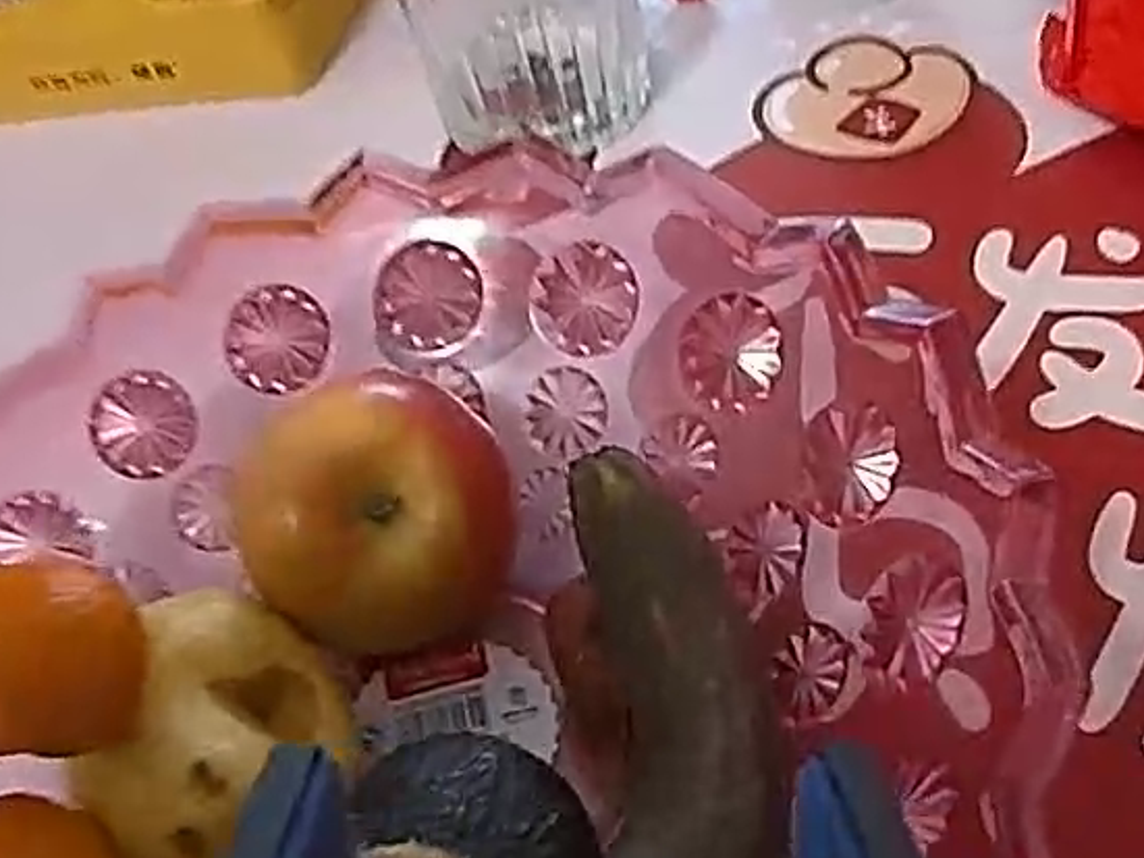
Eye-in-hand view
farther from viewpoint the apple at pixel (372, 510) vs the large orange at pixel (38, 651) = apple
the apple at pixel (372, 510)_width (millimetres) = 64
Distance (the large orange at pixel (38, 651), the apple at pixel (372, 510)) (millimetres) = 84
